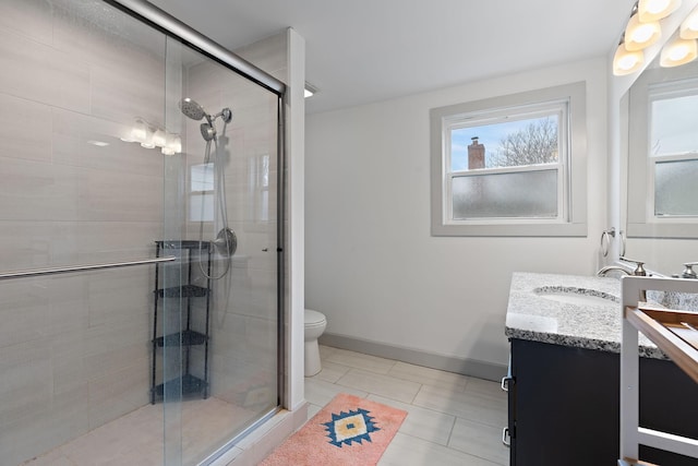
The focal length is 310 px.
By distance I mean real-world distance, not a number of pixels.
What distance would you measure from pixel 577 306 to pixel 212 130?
6.22 ft

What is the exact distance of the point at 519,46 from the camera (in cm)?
192

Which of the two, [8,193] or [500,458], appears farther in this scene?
[500,458]

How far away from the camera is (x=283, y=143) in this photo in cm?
181

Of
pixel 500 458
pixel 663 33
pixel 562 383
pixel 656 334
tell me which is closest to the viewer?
pixel 656 334

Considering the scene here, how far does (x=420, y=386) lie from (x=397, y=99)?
91.0 inches

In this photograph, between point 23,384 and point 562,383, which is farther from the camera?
point 23,384

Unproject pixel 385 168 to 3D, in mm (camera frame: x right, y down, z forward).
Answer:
(322, -567, 2727)

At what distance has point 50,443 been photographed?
1.46 m

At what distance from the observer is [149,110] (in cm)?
166

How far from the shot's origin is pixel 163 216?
1.58 m

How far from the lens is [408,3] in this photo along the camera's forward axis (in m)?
1.56

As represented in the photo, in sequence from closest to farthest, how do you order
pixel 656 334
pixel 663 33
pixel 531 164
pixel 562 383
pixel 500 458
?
pixel 656 334, pixel 562 383, pixel 663 33, pixel 500 458, pixel 531 164

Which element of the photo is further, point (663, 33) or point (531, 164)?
point (531, 164)

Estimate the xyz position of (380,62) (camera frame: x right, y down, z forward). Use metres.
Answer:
(0.21, -1.17, 2.12)

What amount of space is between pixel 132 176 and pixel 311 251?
1742mm

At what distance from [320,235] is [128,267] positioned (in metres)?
1.67

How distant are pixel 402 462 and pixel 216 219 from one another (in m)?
1.59

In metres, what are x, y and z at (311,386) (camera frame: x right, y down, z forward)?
(-0.28, 1.13, 2.26)

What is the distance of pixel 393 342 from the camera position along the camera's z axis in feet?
8.87

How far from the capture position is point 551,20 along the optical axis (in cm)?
167

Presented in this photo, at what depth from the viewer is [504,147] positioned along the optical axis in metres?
2.41

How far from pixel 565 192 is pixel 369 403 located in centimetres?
200
